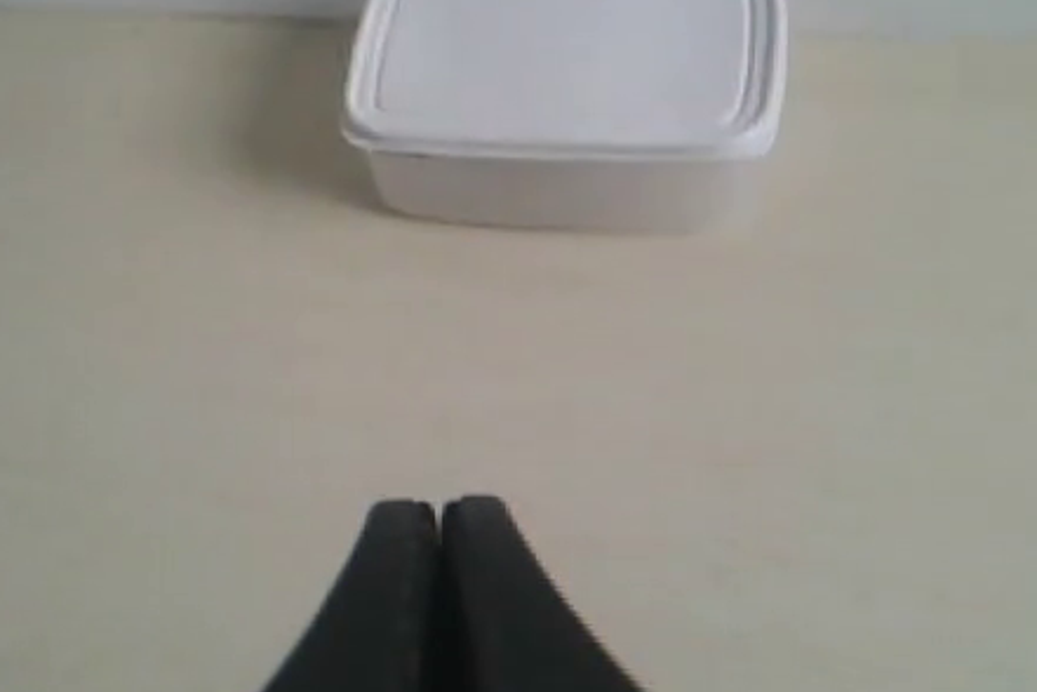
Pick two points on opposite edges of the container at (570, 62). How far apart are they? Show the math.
True size: about 18.9 cm
Edge pixels: (349, 70), (784, 85)
Apparent size = sqrt((784 - 349)^2 + (85 - 70)^2) = 435 px
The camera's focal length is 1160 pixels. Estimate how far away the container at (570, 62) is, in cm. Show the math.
Distance from the camera = focal length * true size / apparent size = 1160 * 18.9 / 435 = 50.4 cm
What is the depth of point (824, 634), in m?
0.415
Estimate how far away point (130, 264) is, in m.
0.570
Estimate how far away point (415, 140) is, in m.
0.502
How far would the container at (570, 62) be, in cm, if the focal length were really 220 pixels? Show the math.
Distance from the camera = focal length * true size / apparent size = 220 * 18.9 / 435 = 9.6 cm
